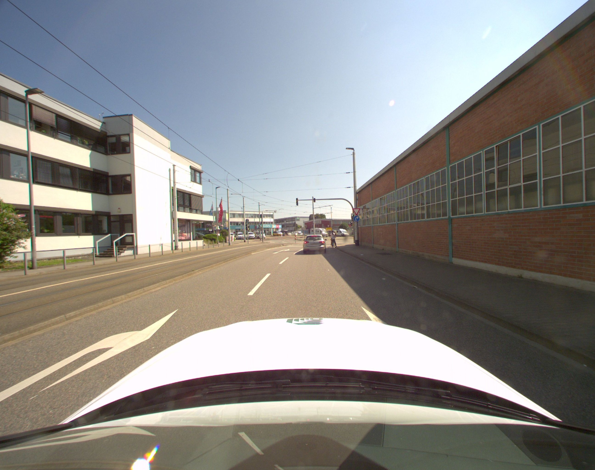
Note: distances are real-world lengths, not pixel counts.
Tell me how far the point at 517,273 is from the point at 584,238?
171 cm

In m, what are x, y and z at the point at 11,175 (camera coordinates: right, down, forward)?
(-17.72, -3.52, 13.58)

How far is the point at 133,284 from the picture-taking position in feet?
22.4

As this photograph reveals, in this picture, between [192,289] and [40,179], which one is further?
[40,179]

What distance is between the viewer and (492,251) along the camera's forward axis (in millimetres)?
6728

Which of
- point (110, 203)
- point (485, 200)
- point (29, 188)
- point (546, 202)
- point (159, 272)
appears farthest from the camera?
point (110, 203)

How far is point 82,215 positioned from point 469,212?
27.5 meters

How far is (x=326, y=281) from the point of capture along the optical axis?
716cm

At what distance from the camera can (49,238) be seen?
50.3 feet

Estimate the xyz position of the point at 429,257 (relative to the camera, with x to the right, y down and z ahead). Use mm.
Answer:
(5817, 1076, 10151)

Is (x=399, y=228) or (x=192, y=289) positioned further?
(x=399, y=228)

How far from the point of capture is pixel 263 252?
19188 millimetres

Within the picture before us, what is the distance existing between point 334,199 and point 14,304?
2962 centimetres

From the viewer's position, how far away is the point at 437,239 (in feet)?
31.2

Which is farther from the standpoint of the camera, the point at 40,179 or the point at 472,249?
the point at 40,179

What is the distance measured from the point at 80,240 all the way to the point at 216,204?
2037 cm

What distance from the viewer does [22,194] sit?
46.1 feet

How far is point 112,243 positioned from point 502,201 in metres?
26.0

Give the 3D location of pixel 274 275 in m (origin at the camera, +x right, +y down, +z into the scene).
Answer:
(-1.01, 1.54, 8.37)

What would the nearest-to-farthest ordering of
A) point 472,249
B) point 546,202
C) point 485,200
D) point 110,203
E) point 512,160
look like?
point 546,202 < point 512,160 < point 485,200 < point 472,249 < point 110,203

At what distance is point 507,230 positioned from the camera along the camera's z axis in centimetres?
623

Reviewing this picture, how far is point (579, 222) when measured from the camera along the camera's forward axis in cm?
459

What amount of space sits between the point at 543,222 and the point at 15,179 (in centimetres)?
2519
